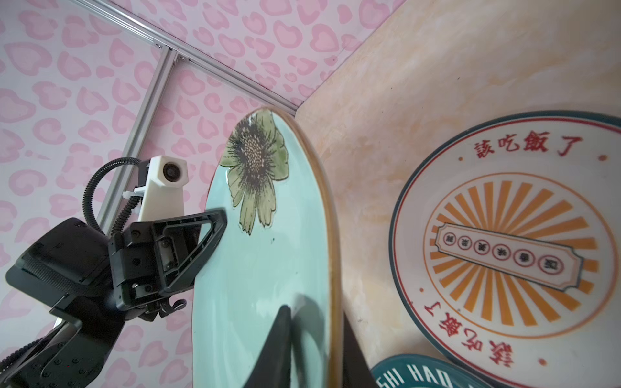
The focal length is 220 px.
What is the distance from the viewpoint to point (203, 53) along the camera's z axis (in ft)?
2.12

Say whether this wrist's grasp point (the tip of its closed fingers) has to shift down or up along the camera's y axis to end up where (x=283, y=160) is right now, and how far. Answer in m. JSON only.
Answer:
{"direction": "up", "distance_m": 0.067}

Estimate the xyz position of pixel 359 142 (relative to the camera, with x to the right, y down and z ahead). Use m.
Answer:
(0.086, -0.083, 0.368)

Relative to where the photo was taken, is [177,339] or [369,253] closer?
[369,253]

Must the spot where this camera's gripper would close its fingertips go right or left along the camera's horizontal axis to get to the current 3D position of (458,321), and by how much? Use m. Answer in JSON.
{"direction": "right", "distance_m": 0.119}

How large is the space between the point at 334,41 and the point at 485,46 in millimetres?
365

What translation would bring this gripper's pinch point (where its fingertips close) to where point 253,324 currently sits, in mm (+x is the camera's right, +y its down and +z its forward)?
(-32, 22, 35)

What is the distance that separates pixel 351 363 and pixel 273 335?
2.8cm

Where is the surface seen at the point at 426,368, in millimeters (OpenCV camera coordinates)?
(93, 128, 172)

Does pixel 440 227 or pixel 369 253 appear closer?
pixel 440 227

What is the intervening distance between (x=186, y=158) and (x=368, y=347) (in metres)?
0.64

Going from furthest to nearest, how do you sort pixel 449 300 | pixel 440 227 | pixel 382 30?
1. pixel 382 30
2. pixel 440 227
3. pixel 449 300

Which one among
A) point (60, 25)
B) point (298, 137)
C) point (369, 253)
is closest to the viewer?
point (298, 137)

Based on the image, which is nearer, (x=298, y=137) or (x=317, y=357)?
(x=317, y=357)

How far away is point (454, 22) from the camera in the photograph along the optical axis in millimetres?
264

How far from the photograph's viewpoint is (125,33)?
0.59 meters

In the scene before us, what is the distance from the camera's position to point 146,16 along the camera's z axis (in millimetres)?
575

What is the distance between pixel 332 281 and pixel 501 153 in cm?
19.7

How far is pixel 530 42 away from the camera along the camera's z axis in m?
0.19

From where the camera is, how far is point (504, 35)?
20.9 cm

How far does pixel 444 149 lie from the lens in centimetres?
21.3

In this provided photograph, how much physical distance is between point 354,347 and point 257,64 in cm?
72.2

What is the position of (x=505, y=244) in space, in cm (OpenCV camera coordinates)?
(14.7, 3.5, 16.1)

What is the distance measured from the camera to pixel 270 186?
0.431 ft

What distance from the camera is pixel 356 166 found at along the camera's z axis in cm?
35.7

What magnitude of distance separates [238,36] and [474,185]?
0.63m

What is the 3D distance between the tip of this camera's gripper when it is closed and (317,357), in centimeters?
2.8
